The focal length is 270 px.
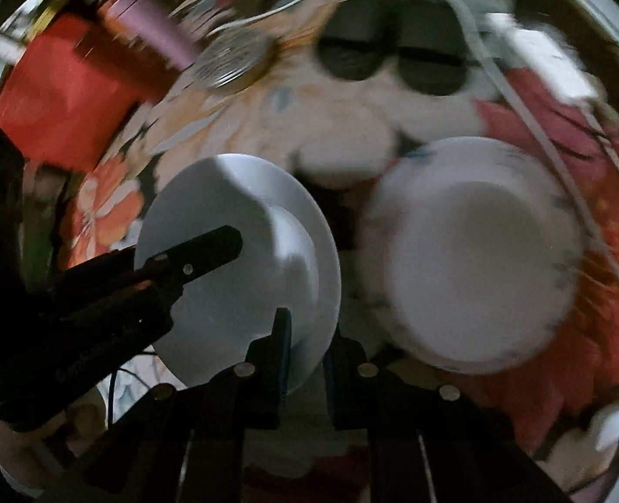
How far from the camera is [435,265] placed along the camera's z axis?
0.205 metres

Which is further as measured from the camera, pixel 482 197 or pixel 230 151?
pixel 230 151

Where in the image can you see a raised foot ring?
(311, 257)

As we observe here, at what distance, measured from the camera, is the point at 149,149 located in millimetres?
379

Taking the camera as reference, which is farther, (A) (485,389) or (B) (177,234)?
(A) (485,389)

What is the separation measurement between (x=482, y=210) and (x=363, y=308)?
0.142 metres

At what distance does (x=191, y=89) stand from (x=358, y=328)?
451 mm

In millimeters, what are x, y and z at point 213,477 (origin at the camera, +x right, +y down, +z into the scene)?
(-20, 47, 38)

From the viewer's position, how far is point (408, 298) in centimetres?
20.7

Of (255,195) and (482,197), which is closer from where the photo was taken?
(255,195)

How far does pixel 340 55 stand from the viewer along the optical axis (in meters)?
0.285

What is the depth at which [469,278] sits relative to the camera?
193 millimetres

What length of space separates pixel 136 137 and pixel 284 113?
31.6 cm

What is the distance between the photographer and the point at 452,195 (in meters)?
0.204

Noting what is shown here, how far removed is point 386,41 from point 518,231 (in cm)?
26.4

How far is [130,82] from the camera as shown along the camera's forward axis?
32.5 cm

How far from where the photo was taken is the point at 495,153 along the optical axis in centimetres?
17.4

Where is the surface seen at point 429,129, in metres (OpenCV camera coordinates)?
(0.131, -0.131, 0.248)
